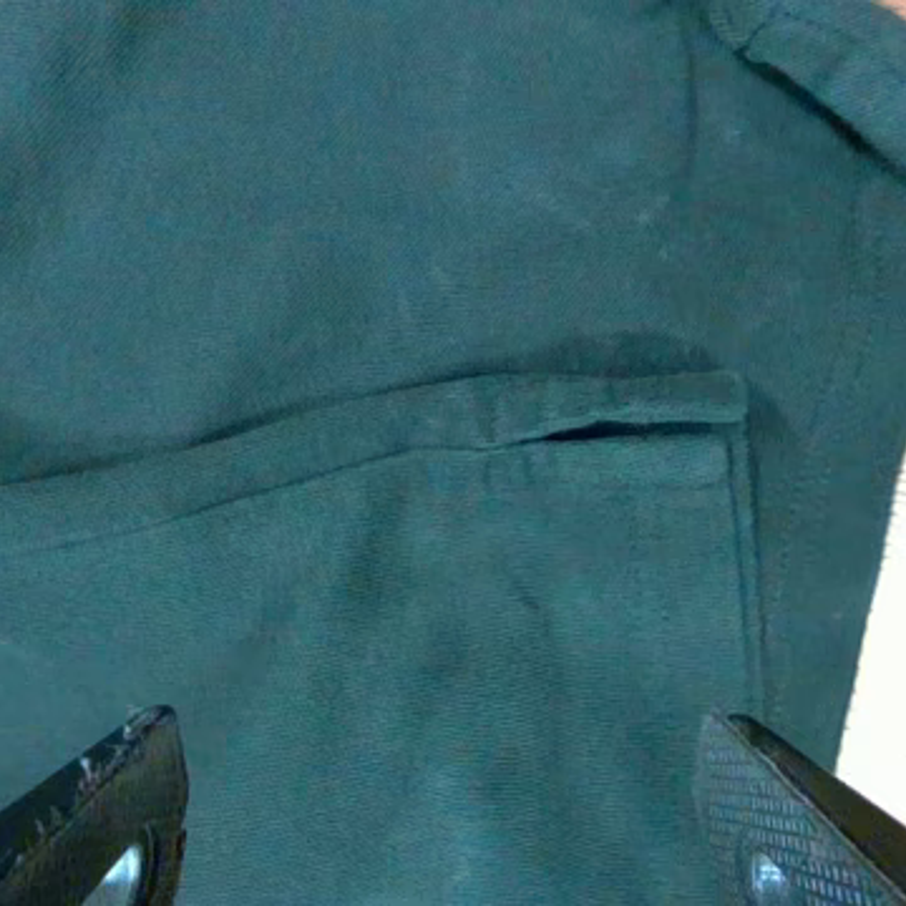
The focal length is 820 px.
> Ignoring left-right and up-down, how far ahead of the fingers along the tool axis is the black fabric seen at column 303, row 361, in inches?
That'd be 3.1 inches.
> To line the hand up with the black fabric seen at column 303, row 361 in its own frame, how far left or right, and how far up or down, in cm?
Move the gripper 3.1 centimetres to the left and 2.1 centimetres up.
